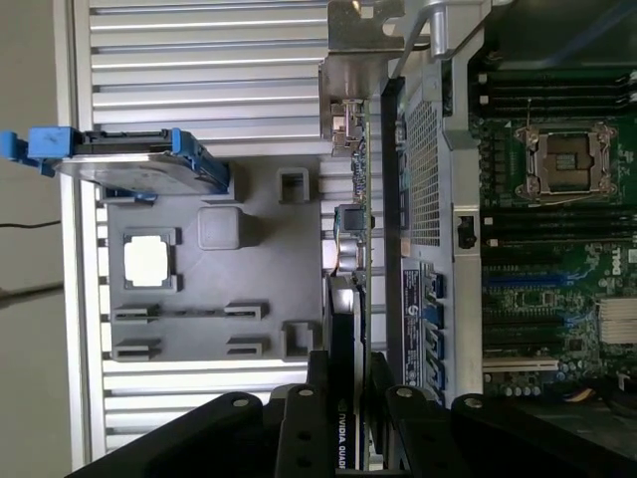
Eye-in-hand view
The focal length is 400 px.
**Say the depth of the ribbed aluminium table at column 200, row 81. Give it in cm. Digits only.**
40.4

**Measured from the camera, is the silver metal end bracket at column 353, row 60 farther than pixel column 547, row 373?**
No.

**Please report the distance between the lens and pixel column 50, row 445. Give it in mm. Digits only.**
1272

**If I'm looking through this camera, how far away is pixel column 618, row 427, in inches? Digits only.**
13.2

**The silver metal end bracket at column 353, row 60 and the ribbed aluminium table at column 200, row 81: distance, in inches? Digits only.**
12.5

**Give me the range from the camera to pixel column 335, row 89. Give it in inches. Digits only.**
6.1

